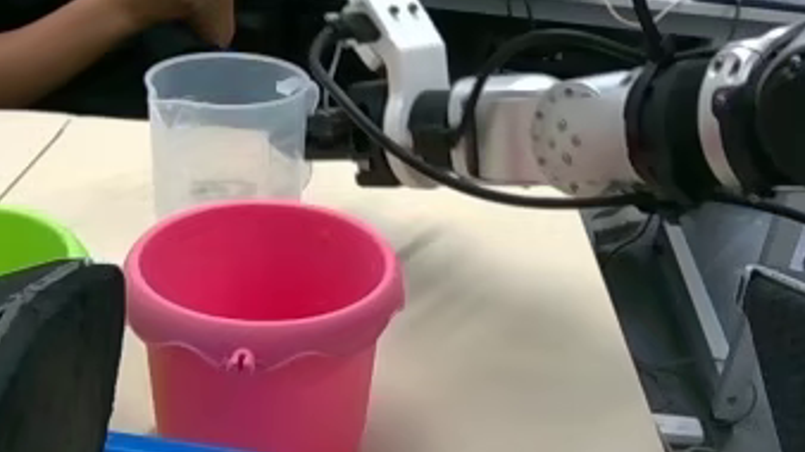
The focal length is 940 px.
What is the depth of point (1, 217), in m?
0.410
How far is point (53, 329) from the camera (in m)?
0.078
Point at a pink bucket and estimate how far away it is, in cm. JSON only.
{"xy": [227, 339], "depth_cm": 33.7}
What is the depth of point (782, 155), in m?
0.393
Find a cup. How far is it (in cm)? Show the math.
Position in the image: (227, 110)
Edges: (152, 138), (307, 126)
Apparent size = √((307 - 152)² + (138 - 126)²) = 155 px
Actual size ≈ 8.5 cm
Depth = focal length · actual size / apparent size = 940 · 8.5 / 155 = 51.5 cm
